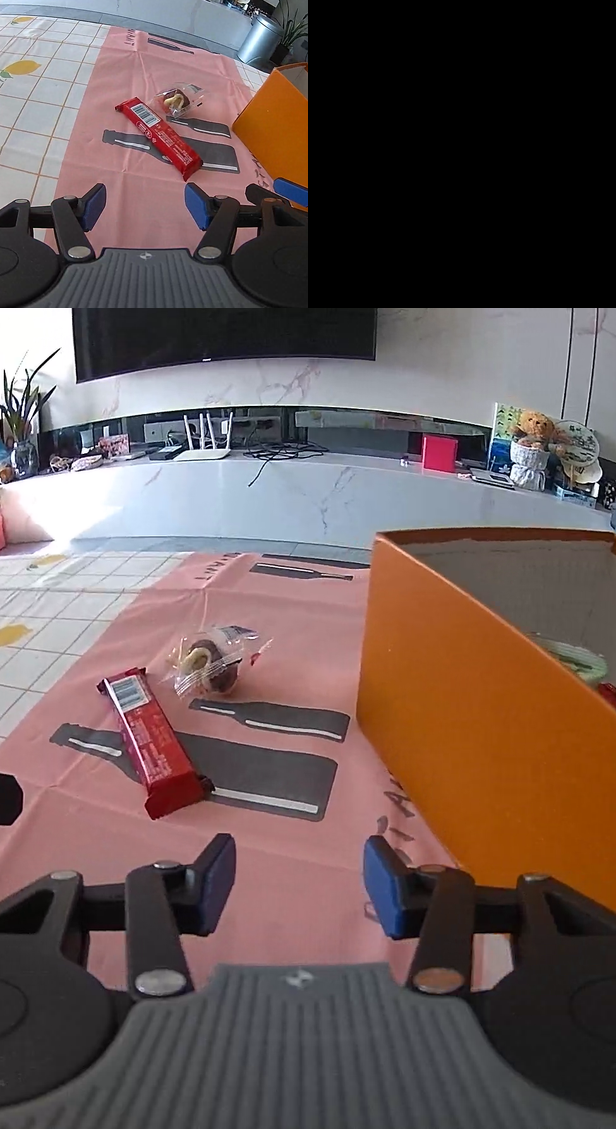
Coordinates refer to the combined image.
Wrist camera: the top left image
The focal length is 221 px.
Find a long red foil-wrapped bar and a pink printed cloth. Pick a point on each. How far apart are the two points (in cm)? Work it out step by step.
Long red foil-wrapped bar: pixel (159, 136), depth ≈ 24.6 cm
Pink printed cloth: pixel (97, 121), depth ≈ 25.6 cm
Gap across the image ≈ 7.4 cm
Depth gap = 25.6 - 24.6 = 1.0 cm
Straight-line distance = √(gap across the image² + depth gap²) = √(7.4² + 1.0²) = 7.5 cm
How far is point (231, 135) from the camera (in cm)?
30.5
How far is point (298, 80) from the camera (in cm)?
36.5
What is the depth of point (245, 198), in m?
0.241
